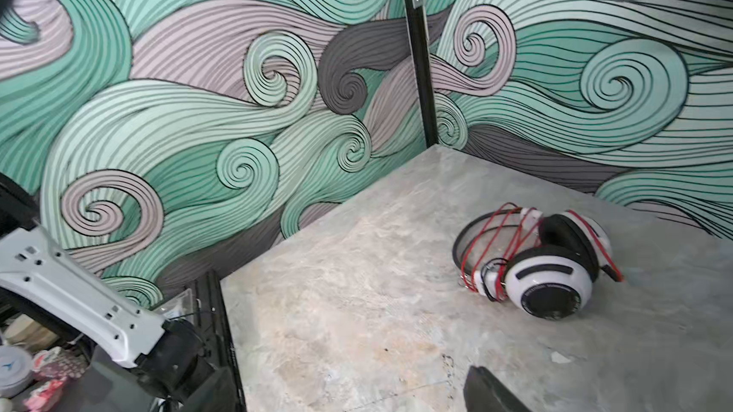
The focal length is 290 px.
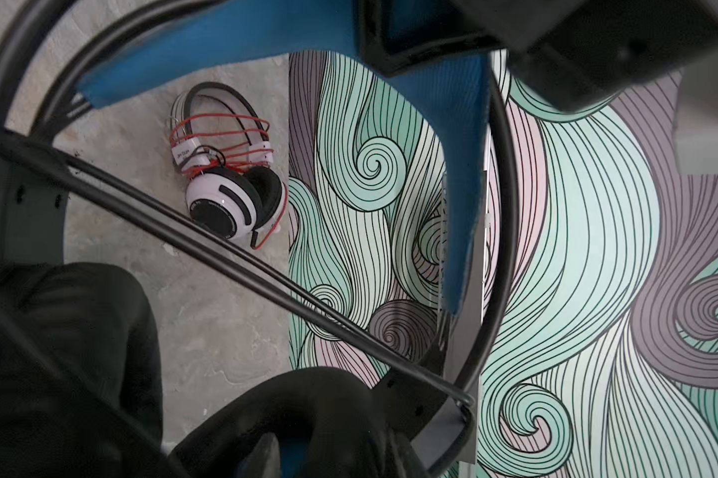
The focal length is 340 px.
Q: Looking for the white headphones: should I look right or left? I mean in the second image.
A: Left.
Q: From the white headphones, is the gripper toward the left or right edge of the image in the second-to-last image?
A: Left.
